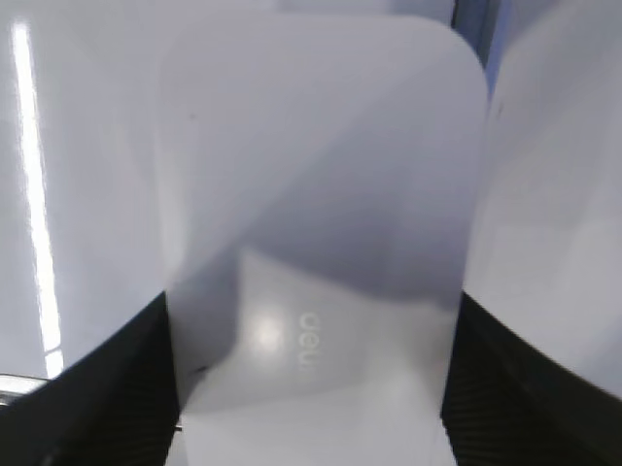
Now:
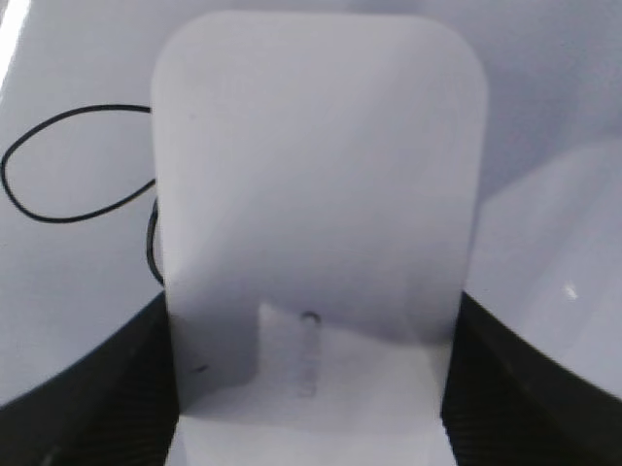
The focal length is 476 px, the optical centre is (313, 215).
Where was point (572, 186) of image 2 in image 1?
out of view
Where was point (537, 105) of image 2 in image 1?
out of view
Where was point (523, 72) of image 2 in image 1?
out of view
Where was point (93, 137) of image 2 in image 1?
out of view
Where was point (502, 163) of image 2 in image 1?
out of view
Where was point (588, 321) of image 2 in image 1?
out of view
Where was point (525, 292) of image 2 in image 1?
out of view
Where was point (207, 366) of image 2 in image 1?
moved
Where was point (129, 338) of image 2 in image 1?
on the gripper
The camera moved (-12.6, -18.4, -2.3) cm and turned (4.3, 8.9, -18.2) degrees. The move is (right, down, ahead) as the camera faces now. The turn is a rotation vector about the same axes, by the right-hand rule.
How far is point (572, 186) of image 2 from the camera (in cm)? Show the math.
In image 1: out of view, so can't triangulate
Depth by eye ≈ 16.4 cm
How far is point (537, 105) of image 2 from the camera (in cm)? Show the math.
In image 1: out of view, so can't triangulate
Depth by eye ≈ 15.8 cm
